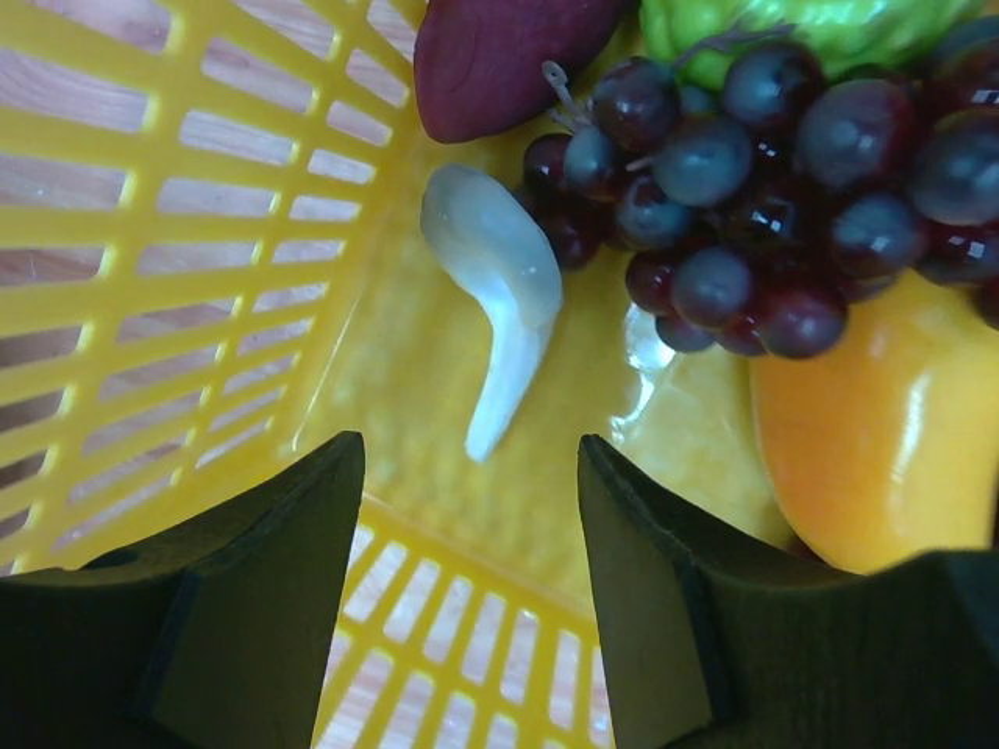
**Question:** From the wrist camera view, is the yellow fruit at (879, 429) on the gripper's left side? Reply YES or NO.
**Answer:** NO

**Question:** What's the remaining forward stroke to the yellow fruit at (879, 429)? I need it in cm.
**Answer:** Approximately 0.7 cm

